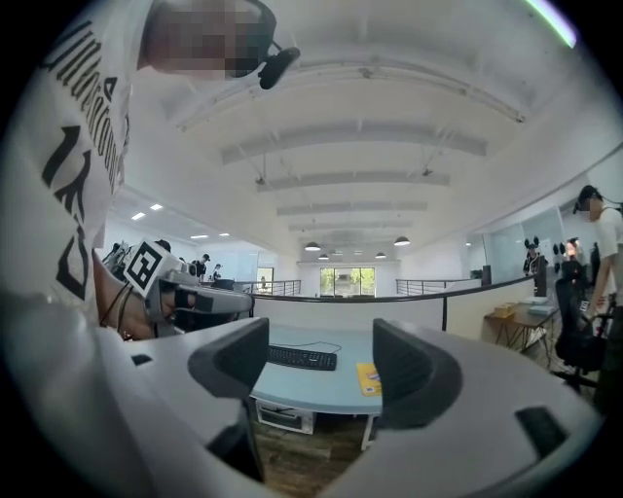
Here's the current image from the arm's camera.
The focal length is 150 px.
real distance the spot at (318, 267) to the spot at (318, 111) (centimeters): 614.8
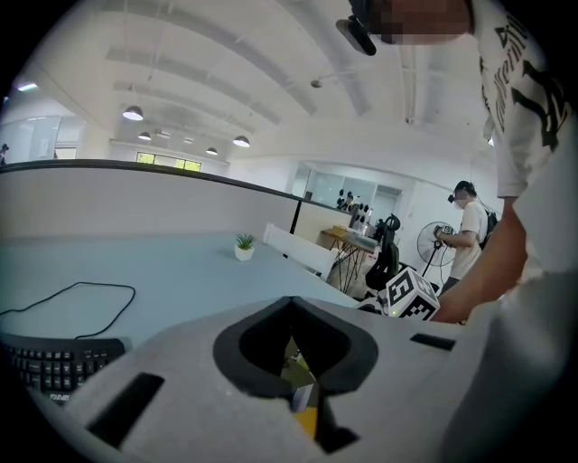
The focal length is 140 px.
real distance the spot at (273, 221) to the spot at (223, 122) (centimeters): 584.5
